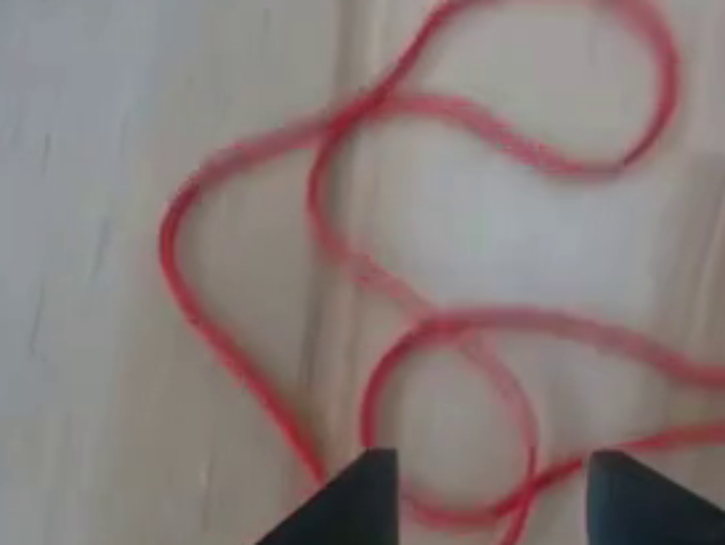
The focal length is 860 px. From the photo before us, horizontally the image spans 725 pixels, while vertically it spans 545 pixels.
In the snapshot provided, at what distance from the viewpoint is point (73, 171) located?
0.14 metres

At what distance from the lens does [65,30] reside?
0.14 meters

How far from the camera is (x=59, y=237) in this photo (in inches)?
5.54

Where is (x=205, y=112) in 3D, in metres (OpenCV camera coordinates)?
(-0.025, -0.025, 0.143)

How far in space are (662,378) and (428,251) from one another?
0.04 m

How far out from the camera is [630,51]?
0.14 m

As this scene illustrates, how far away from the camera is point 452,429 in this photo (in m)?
0.14

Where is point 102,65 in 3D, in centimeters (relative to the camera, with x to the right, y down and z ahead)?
(-4.1, -3.3, 14.3)

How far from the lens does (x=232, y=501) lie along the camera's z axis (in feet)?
0.45

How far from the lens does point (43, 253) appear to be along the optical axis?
141 mm

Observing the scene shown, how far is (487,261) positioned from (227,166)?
0.147ft

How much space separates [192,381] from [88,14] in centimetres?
6.1

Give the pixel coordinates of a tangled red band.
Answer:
(569,163)

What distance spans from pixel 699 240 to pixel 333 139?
2.49 inches

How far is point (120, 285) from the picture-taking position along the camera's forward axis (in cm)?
14.0
